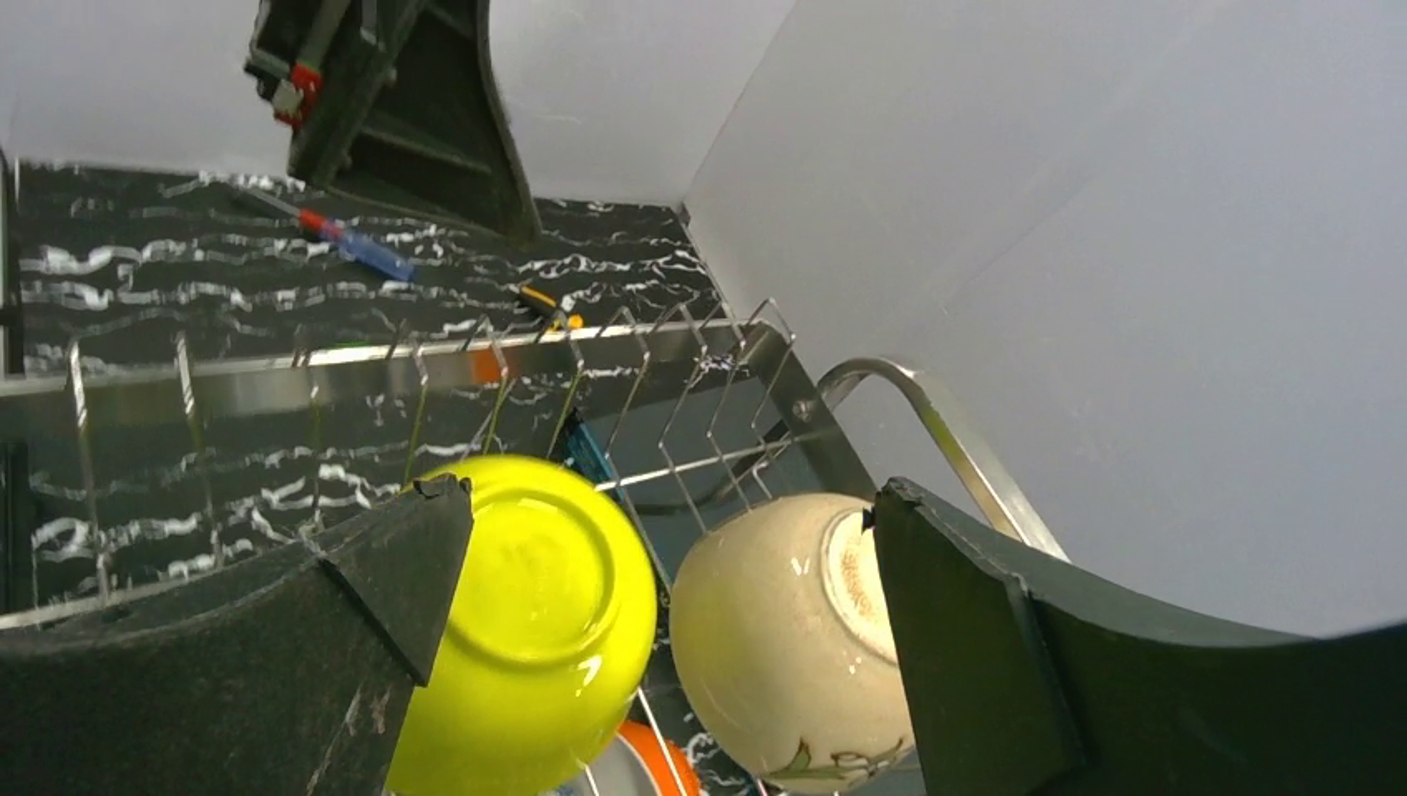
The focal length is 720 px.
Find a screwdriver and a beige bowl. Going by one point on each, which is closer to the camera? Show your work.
Screwdriver: at (354, 244), depth ~ 73.2 cm
Beige bowl: at (778, 614), depth ~ 24.5 cm
Comparison: 24.5 < 73.2
Answer: beige bowl
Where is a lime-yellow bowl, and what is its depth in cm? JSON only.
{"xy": [515, 713], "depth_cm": 19.3}
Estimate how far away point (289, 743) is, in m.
0.084
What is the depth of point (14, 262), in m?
0.574
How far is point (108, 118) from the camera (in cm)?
63.1
